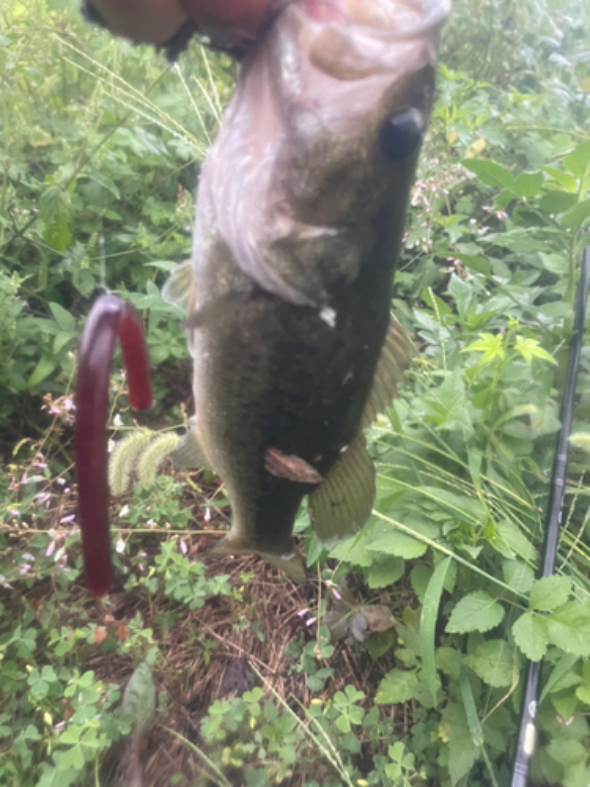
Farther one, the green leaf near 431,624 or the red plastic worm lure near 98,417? The green leaf.
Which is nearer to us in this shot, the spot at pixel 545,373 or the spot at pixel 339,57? The spot at pixel 339,57.
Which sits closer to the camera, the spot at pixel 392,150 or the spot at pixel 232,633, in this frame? The spot at pixel 392,150.
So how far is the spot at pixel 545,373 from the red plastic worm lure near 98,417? Approximately 15 in.
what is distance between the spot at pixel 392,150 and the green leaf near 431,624 Approximately 11 in.
